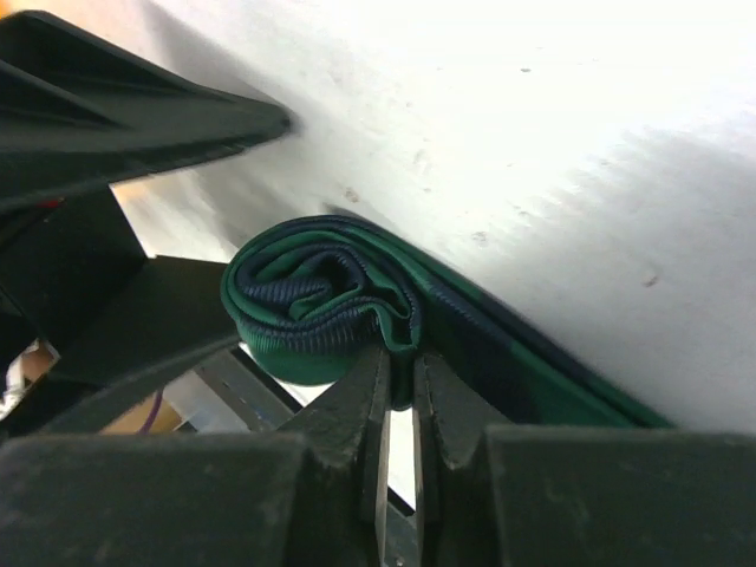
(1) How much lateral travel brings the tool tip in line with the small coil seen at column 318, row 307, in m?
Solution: left 0.022
